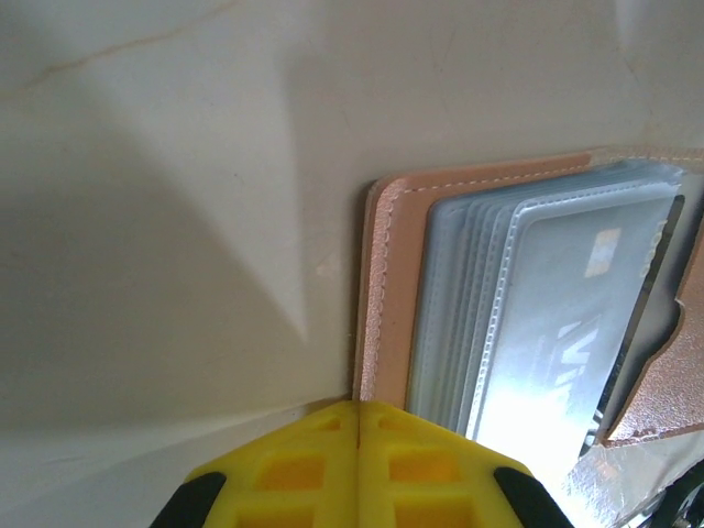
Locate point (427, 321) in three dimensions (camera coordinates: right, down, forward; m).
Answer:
(0.015, 0.012, 0.087)

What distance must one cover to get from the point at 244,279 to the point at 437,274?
3.5cm

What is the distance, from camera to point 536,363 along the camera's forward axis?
0.097 m

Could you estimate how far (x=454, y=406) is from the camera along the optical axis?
0.094 m

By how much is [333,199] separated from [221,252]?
0.021 metres

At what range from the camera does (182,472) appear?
0.268 ft

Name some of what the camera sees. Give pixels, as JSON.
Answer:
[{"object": "stacked clear sleeves", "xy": [550, 330]}]

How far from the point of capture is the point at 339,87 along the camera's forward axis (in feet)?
0.220

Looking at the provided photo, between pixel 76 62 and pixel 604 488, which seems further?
pixel 604 488

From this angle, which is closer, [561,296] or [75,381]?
[75,381]

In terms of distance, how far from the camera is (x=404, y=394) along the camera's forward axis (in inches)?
3.80

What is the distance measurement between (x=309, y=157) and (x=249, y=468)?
0.049 meters

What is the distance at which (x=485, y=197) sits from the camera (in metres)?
0.079

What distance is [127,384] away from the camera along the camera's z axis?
0.069m

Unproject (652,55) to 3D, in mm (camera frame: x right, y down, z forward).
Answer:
(72, -50, 102)

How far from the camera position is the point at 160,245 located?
0.207 ft

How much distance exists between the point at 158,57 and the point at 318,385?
66 millimetres
